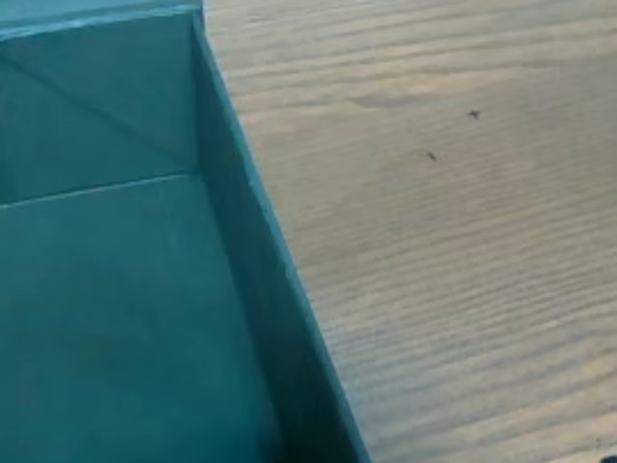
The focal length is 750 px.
Compute the depth of the surface at (224, 397) in camera coordinates. -> About 24.7 centimeters.
The surface at (148, 201) and the surface at (148, 429): distance? -> About 10.3 centimeters.
Estimate depth: the surface at (148, 429). -> About 23.7 centimeters.
which is nearer, the surface at (148, 201) or the surface at (574, 79) -> The surface at (148, 201).
Tell me how far it is between the surface at (169, 266) and the surface at (574, 79). -> About 22.6 centimeters.
Range to the surface at (323, 270)? -> About 28.8 centimeters.
What's the distance to the surface at (84, 206) from the camera position? -> About 30.1 centimeters.
